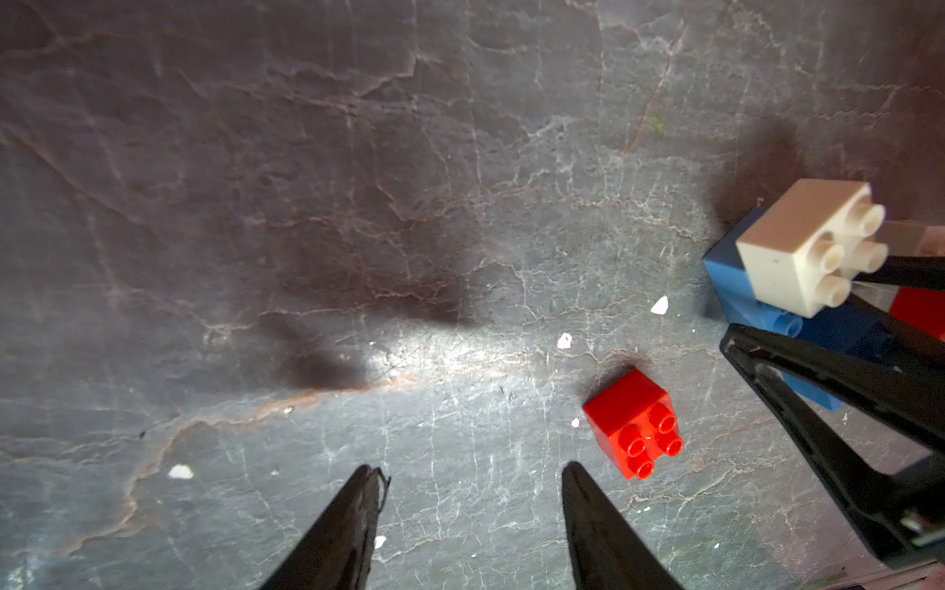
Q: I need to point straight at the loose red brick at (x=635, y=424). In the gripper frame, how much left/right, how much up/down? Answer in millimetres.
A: right: 70, then down: 21
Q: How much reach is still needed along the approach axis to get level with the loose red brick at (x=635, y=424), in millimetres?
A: 39
